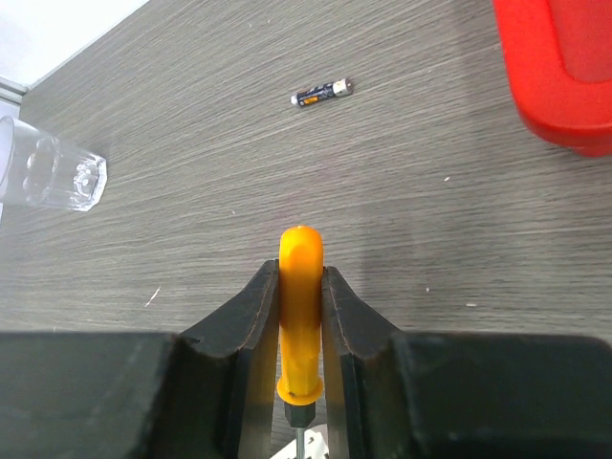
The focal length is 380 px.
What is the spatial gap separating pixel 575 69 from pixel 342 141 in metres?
0.120

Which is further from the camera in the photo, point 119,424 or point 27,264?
point 27,264

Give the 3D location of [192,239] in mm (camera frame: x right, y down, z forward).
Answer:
(-92, 8, 301)

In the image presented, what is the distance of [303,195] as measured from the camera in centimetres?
24.5

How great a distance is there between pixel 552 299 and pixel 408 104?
123mm

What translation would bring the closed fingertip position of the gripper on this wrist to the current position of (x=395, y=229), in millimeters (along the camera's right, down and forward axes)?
(51, -18, 55)

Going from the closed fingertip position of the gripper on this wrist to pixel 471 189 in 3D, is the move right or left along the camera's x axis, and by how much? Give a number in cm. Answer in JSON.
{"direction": "right", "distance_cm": 8.4}

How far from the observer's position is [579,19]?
167mm

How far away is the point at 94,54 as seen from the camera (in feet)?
1.551

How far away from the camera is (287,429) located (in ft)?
0.732

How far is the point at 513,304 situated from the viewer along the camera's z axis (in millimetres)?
167

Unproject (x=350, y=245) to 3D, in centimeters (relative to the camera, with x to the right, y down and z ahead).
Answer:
(2.5, 0.9, 21.9)

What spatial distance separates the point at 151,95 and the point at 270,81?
16.2 centimetres

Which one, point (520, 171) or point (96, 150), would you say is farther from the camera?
point (96, 150)

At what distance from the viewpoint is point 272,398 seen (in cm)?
9.4

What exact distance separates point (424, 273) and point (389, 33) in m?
0.146

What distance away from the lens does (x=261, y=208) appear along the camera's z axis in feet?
0.866

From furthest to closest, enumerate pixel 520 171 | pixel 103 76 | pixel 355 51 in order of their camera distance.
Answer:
pixel 103 76
pixel 355 51
pixel 520 171

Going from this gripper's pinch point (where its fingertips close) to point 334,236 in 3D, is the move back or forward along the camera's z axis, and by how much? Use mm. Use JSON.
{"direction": "forward", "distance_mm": 77}

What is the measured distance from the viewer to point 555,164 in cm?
16.6

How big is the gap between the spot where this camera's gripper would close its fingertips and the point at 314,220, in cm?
9.0

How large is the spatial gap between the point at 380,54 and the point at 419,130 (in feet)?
0.197

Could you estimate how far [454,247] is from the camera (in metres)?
0.185

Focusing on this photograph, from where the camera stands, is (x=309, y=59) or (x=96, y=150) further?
(x=96, y=150)

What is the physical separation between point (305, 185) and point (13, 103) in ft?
2.228

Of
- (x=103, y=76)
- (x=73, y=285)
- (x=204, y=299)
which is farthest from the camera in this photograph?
(x=103, y=76)

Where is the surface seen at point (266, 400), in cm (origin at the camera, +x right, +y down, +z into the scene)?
(-0.9, 3.8, 8.3)
